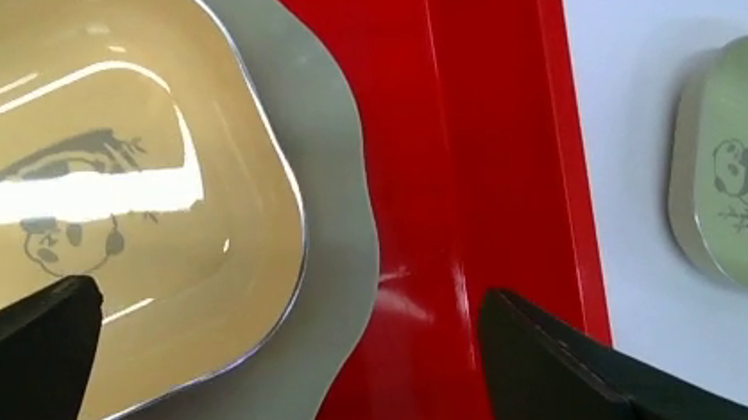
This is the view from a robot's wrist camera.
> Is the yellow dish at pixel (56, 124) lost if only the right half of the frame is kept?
yes
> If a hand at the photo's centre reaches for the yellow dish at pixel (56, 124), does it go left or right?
left
